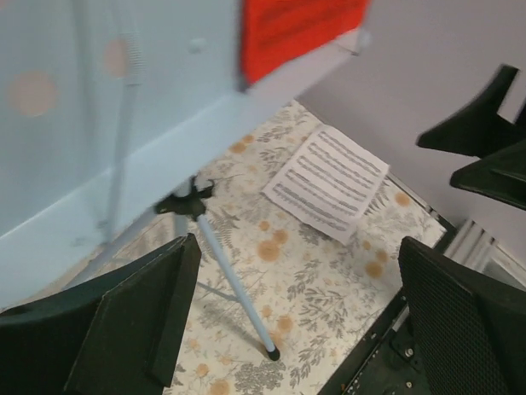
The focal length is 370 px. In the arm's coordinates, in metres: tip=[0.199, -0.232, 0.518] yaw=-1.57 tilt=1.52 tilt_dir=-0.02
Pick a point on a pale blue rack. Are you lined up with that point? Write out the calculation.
Pale blue rack: pixel (25, 166)
Spot straight below the gripper: below the picture
Offset right in the picture ≈ -0.114 m
Offset up in the picture ≈ 0.026 m
Picture right, in the arm's axes = (cos(yaw), sin(yaw)) = (cos(-1.57), sin(-1.57)) = (0.001, -1.000)
Picture up, in the arm's axes = (-sin(yaw), cos(yaw)) = (1.000, 0.001)
Move = offset right · picture right + offset up · picture up = -0.114 · (0.001, -1.000) + 0.026 · (1.000, 0.001) = (0.026, 0.114) m
Goal = tip + move = (0.199, -0.232) + (0.026, 0.114) = (0.225, -0.118) m
Length of the move = √(0.026² + 0.114²) = 0.117 m
Lined up (within 0.02 m)? 0.117 ≥ 0.02, so no
